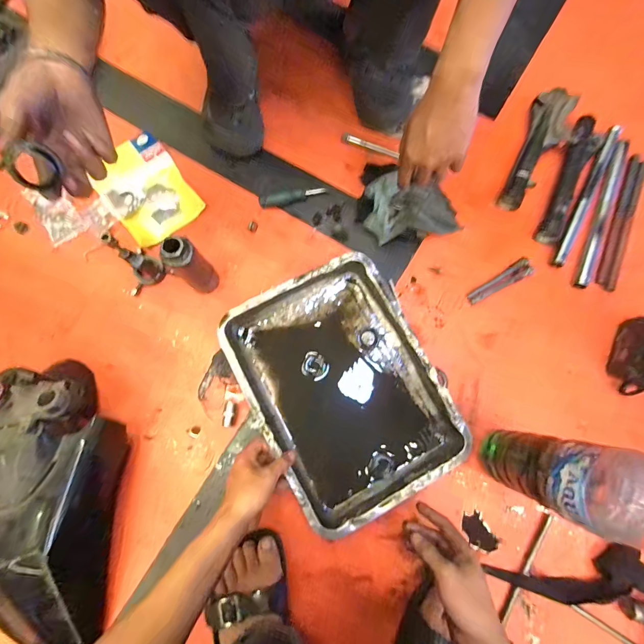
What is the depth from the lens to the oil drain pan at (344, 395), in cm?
56.5
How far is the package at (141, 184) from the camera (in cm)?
64.5
